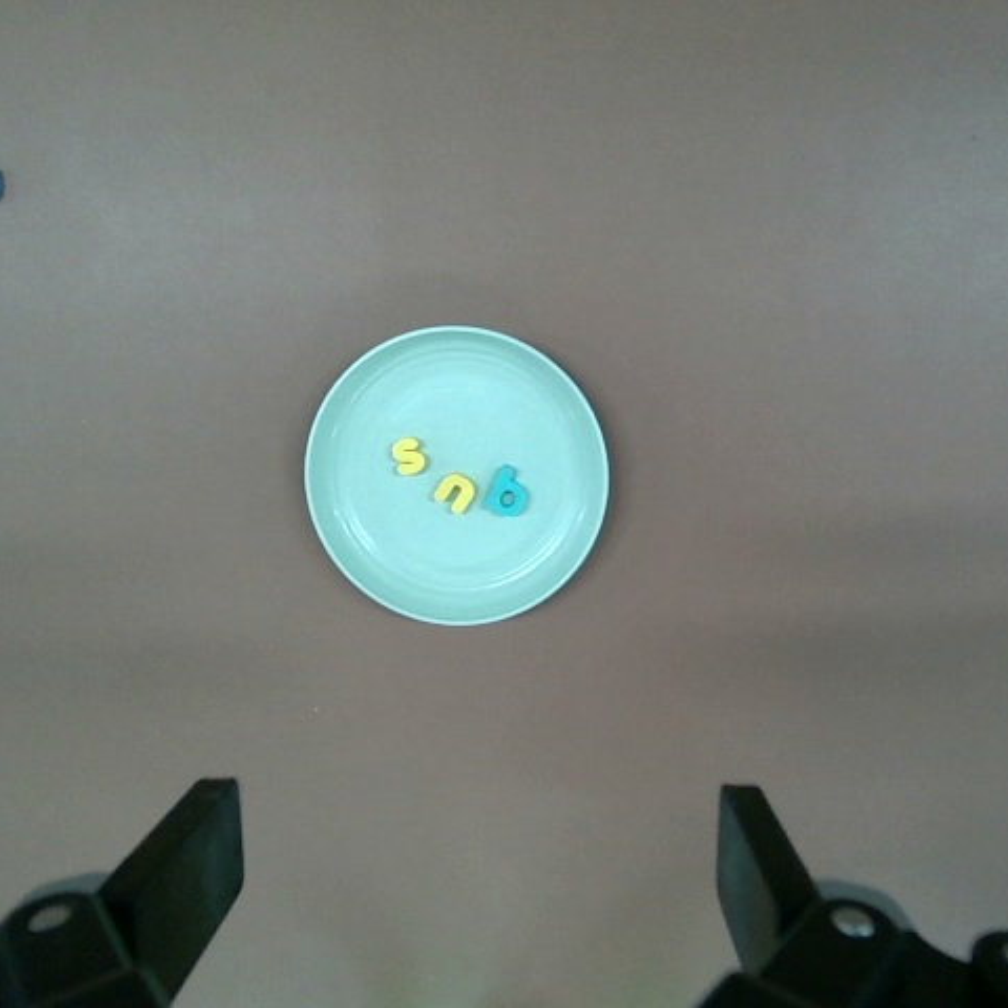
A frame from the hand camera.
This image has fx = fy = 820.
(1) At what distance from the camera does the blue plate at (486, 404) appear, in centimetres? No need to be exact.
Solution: 54 centimetres
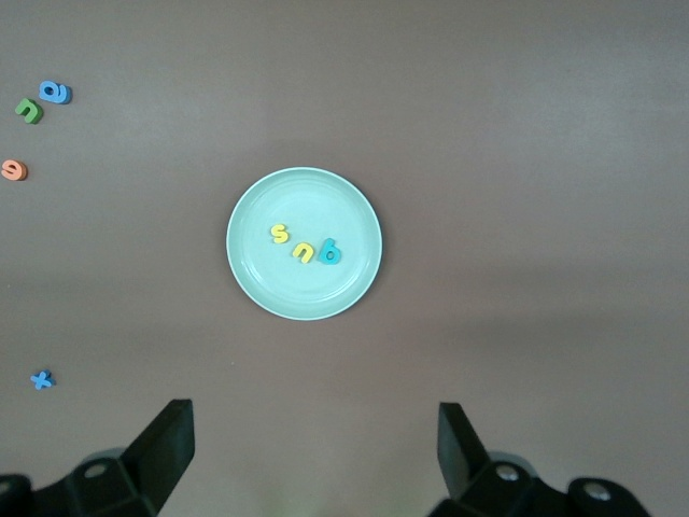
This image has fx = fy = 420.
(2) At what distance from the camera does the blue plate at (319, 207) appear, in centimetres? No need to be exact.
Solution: 54 centimetres
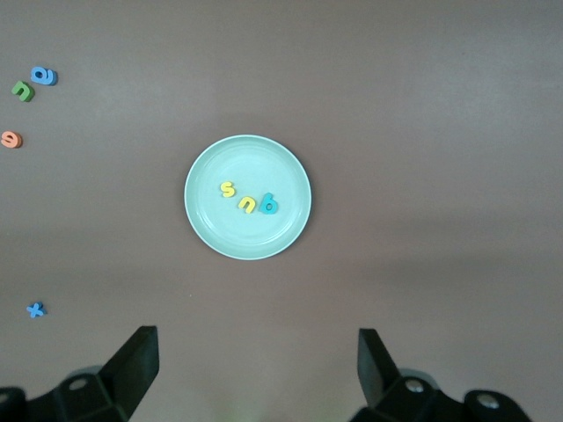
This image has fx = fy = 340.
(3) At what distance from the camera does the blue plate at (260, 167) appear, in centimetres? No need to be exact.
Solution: 54 centimetres
